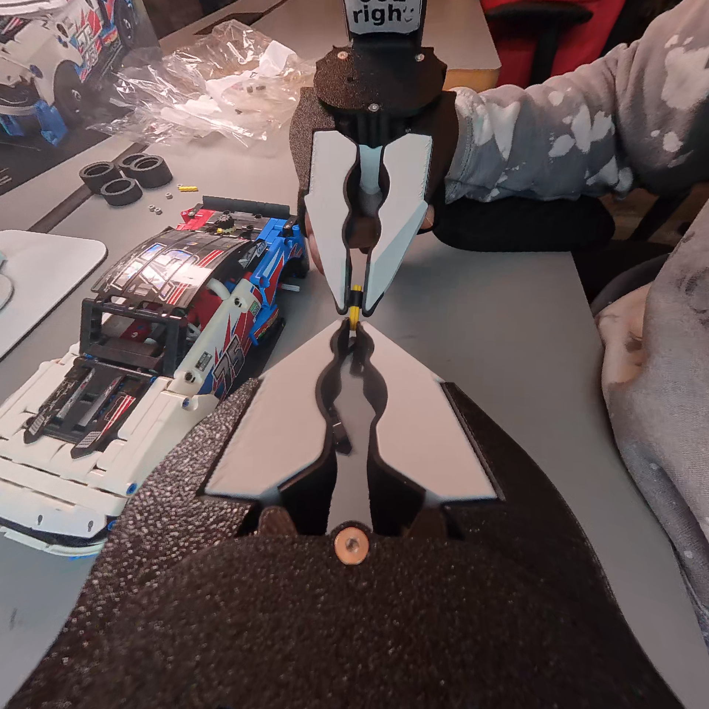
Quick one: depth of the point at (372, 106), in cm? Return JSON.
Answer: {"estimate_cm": 16.1}
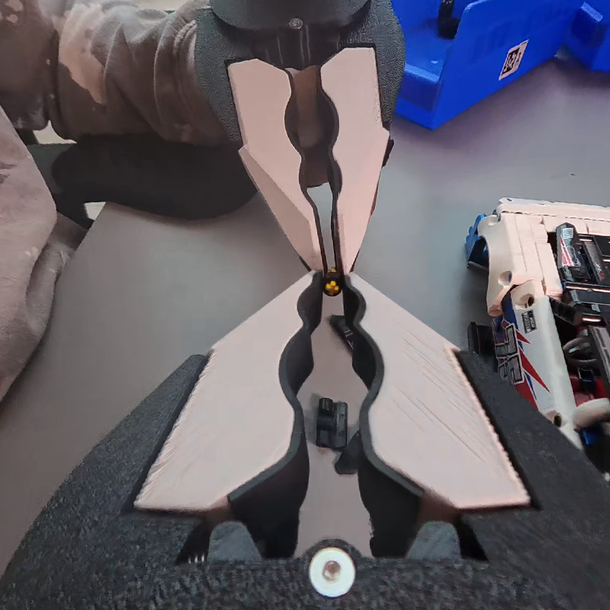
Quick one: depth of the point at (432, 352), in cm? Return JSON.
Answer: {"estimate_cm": 9.3}
